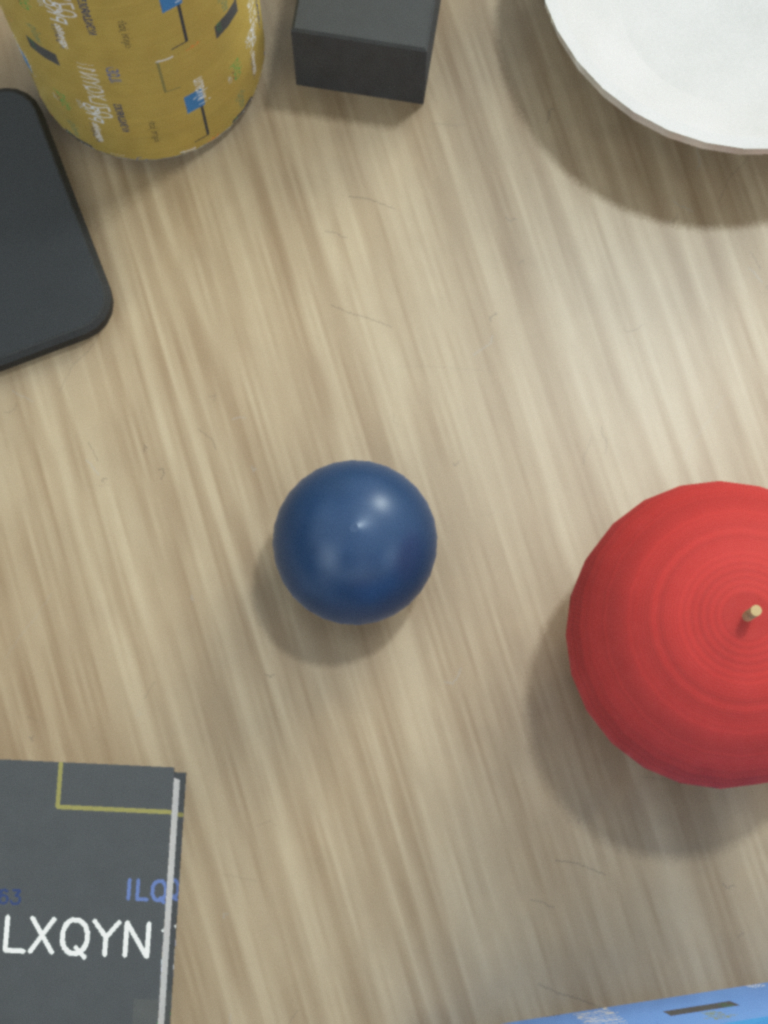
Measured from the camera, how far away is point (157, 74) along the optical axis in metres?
0.47

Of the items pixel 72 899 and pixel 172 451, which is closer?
pixel 72 899

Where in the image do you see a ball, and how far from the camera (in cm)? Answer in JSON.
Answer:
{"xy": [354, 542], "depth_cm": 46.5}

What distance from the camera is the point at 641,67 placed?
0.53 m

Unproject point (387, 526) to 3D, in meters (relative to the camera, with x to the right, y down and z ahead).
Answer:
(0.001, 0.004, 0.468)

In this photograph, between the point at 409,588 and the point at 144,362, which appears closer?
the point at 409,588

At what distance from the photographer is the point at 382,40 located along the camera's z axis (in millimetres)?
496

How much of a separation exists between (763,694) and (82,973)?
178mm

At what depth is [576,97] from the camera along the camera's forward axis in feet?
1.75

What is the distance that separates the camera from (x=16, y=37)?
0.48m

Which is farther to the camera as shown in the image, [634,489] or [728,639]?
[634,489]

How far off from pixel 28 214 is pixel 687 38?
7.56 inches

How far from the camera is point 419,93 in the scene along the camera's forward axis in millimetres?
524

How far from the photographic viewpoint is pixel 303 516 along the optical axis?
47.1 centimetres

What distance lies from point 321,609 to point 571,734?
0.08 m

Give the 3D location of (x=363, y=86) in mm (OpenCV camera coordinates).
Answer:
(-6, -119, 525)

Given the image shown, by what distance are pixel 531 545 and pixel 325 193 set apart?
0.378 feet

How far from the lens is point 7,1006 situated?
45.6cm
